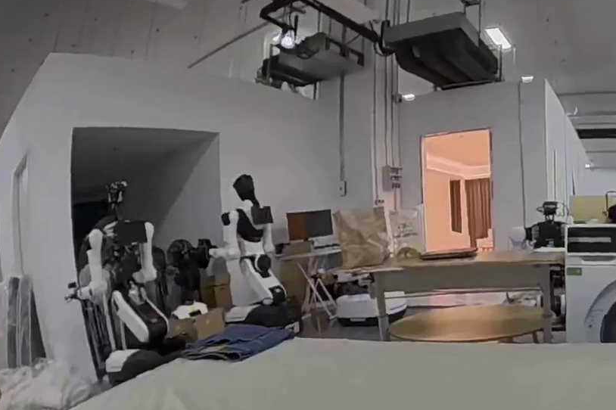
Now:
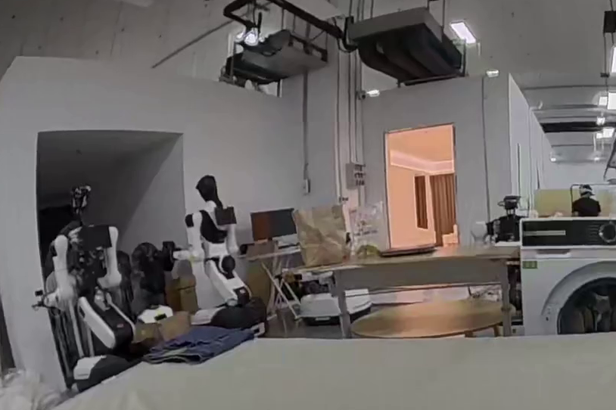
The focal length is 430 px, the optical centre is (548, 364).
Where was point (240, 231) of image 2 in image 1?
[276, 230]
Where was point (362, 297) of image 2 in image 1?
[399, 299]
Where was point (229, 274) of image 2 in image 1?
[265, 272]
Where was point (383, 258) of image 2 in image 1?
[423, 261]
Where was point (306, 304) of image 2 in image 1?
[342, 305]
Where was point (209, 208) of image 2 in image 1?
[245, 207]
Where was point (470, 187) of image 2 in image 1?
[506, 192]
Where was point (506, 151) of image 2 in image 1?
[543, 157]
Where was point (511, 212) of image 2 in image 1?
[549, 218]
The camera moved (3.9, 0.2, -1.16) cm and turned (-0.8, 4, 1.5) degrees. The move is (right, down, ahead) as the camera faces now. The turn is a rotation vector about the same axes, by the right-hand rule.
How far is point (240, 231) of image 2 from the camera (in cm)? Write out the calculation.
In image 1: (276, 230)
Lens distortion: too large to triangulate
Estimated depth ≈ 435.8 cm
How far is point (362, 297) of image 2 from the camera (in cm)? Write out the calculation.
In image 1: (399, 299)
Lens distortion: too large to triangulate
Estimated depth ≈ 392.0 cm
